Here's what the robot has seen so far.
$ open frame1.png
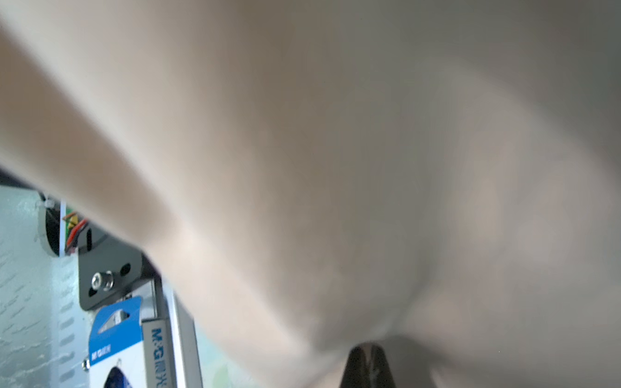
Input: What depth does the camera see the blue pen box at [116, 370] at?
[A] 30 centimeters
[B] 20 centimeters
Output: B
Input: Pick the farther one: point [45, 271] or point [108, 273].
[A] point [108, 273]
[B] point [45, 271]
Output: B
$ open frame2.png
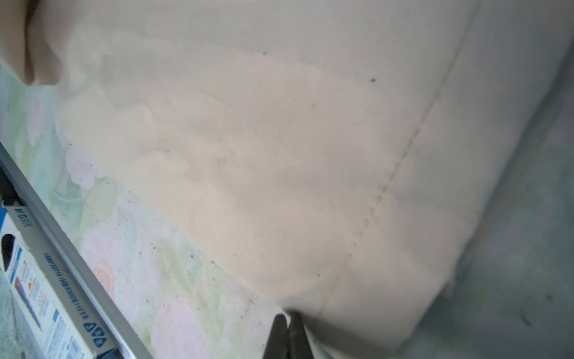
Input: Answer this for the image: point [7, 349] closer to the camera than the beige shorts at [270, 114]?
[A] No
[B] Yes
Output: A
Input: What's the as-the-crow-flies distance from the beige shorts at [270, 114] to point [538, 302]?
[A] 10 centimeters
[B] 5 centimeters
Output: A
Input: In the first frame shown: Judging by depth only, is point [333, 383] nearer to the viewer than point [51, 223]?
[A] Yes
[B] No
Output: A
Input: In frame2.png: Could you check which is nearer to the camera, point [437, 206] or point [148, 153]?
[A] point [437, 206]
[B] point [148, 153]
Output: A
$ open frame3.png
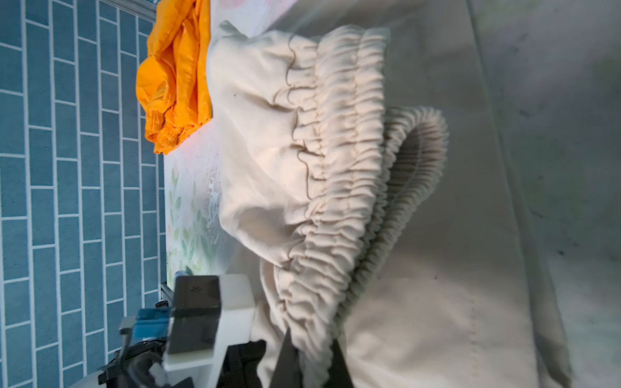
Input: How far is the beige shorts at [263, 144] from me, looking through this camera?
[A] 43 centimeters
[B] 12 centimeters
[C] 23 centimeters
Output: B
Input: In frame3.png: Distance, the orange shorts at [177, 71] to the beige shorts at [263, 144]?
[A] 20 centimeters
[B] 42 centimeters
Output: B
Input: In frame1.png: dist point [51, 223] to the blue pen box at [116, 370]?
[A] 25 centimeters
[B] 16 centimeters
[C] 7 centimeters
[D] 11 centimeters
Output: B
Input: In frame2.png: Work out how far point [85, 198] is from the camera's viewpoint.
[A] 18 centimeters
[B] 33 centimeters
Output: A
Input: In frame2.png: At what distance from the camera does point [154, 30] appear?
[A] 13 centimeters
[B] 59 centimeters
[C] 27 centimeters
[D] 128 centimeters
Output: A
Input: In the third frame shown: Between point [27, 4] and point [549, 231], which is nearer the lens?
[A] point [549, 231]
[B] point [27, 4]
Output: A
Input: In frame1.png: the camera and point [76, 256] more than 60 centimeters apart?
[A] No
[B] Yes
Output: A
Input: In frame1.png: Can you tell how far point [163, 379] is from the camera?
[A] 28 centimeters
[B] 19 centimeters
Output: B
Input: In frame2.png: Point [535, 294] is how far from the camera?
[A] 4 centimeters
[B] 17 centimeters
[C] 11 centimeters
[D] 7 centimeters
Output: D
